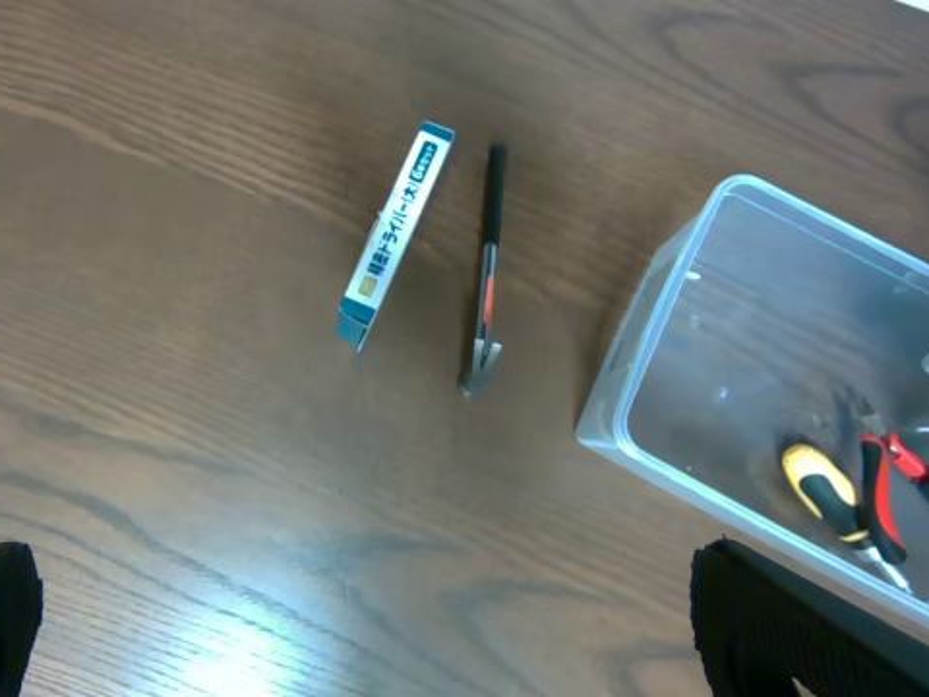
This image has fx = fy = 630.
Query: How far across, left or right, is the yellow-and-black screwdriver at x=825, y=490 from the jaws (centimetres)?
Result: right: 29.1 cm
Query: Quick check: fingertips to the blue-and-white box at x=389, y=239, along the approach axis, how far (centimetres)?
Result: 29.2 cm
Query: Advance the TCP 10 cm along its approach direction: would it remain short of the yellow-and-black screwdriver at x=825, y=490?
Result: yes
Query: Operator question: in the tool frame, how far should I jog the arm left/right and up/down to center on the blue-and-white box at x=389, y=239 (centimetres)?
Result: right: 0.4 cm, down: 3.3 cm
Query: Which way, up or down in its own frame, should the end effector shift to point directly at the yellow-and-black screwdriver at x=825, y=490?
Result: down
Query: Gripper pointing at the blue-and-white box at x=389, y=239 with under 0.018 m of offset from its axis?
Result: no
